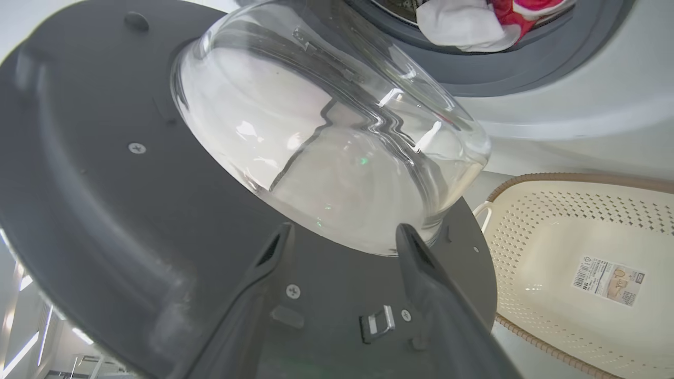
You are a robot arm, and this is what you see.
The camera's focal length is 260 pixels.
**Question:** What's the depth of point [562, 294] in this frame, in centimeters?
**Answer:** ~38.1 centimeters

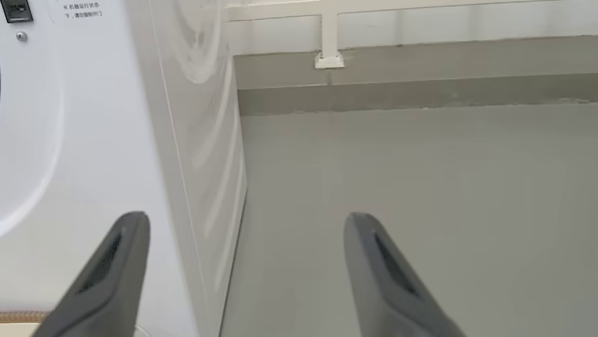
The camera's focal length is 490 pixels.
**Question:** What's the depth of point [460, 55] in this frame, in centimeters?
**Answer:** ~127.1 centimeters

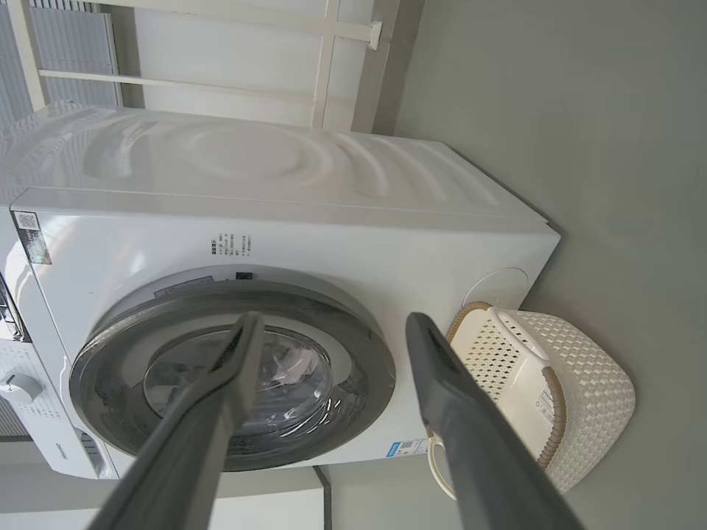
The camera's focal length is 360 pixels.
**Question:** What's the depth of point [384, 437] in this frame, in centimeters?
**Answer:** ~72.2 centimeters

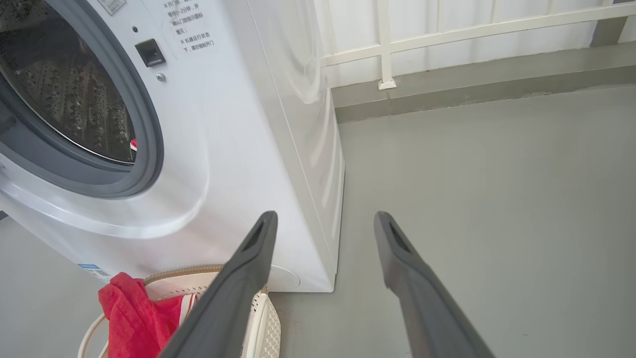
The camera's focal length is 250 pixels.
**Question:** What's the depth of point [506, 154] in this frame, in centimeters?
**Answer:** ~64.0 centimeters

